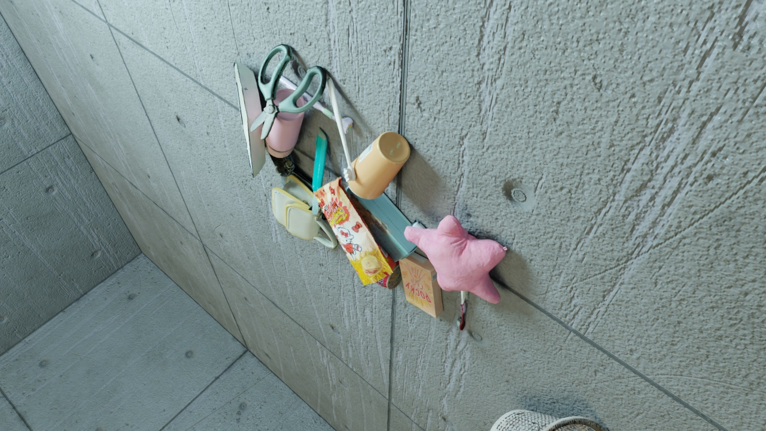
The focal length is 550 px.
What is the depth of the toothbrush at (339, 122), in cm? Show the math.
Edges: (327, 77), (351, 181)
Actual size across the line of sight ~ 17.9 cm
Size in pixels = sqrt((351 - 327)**2 + (181 - 77)**2) = 107 px
Distance from the camera = focal length * actual size / size in pixels = 550 * 17.9 / 107 = 92.0 cm
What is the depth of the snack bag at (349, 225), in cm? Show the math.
Edges: (325, 184), (382, 279)
Actual size across the line of sight ~ 21.3 cm
Size in pixels = sqrt((382 - 325)**2 + (279 - 184)**2) = 111 px
Distance from the camera = focal length * actual size / size in pixels = 550 * 21.3 / 111 = 105.5 cm
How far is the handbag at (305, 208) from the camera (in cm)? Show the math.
Edges: (292, 175), (329, 247)
Actual size across the line of sight ~ 18.7 cm
Size in pixels = sqrt((329 - 292)**2 + (247 - 175)**2) = 81 px
Distance from the camera = focal length * actual size / size in pixels = 550 * 18.7 / 81 = 127.0 cm
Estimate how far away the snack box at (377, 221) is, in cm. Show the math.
Edges: (347, 188), (401, 259)
Actual size across the line of sight ~ 17.1 cm
Size in pixels = sqrt((401 - 347)**2 + (259 - 188)**2) = 89 px
Distance from the camera = focal length * actual size / size in pixels = 550 * 17.1 / 89 = 105.7 cm
